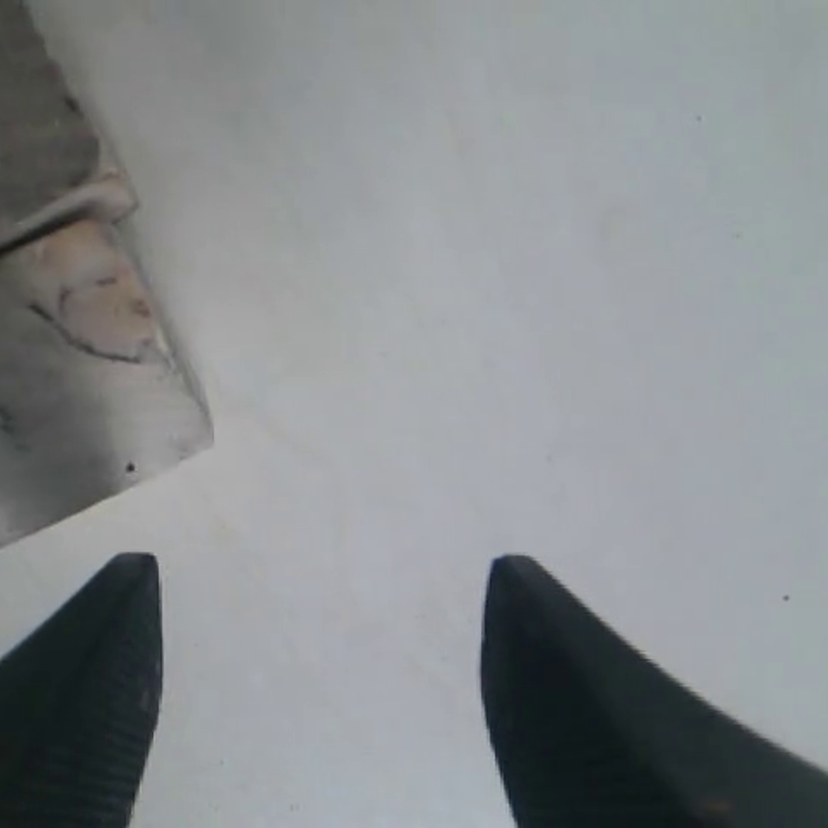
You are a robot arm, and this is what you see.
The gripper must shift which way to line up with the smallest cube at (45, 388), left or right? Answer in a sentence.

Aligning the TCP with the smallest cube at (45, 388) requires a shift to the left.

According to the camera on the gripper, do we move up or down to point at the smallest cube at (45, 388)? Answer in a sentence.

For the jaws to point directly at the smallest cube at (45, 388), the camera frame direction is up.

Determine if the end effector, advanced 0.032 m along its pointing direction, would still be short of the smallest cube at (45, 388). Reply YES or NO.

NO

